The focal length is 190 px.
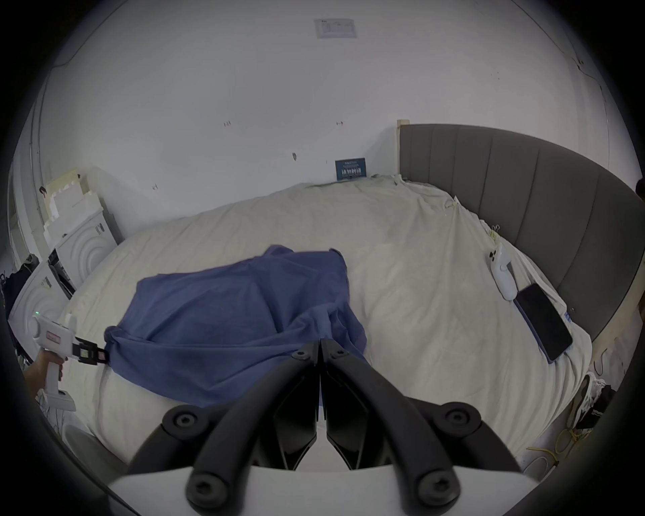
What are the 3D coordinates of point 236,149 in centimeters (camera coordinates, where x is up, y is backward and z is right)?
(61.3, -89.6, -48.6)

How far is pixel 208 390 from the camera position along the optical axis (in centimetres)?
19.8

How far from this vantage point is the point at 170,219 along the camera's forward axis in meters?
1.055

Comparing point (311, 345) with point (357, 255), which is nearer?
point (311, 345)

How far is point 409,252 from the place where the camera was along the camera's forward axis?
0.393 m

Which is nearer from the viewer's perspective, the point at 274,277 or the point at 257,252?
the point at 274,277

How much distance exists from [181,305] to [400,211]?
2.107ft

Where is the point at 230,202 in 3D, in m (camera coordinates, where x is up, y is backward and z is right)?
(0.348, -1.064, -0.571)

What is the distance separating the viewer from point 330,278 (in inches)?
13.92

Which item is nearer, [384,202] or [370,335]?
[370,335]

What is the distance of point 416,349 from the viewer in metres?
0.233

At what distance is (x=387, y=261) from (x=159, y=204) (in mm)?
1458

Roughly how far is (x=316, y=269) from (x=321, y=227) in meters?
0.206

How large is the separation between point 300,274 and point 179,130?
47.36 inches

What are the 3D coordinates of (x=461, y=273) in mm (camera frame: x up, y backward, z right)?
(-31, -320, 280)

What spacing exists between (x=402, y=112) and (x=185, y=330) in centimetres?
135.8

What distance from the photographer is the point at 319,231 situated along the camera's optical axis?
0.525 m

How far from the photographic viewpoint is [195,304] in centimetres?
35.4

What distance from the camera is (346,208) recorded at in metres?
0.622

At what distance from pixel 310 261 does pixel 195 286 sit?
298mm

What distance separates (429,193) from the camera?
0.608 m

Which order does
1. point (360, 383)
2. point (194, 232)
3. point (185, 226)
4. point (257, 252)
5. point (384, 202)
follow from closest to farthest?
point (360, 383)
point (257, 252)
point (384, 202)
point (194, 232)
point (185, 226)

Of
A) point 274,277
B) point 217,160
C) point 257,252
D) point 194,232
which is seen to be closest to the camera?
point 274,277
